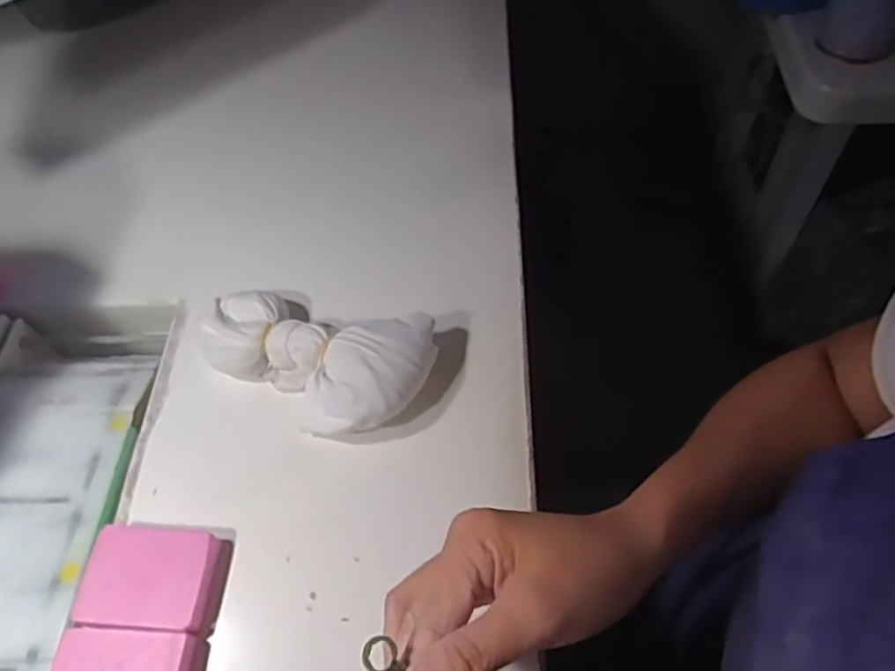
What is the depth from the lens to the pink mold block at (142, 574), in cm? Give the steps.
Edge pixels: (81, 579), (227, 578)
Physical span across the view ≈ 8.4 cm
Span in the image = sqrt((227 - 81)^2 + (579 - 578)^2) = 146 px
Focal length ≈ 680 px
Distance from the camera = focal length * physical span / span in the image = 680 * 8.4 / 146 = 39.1 cm
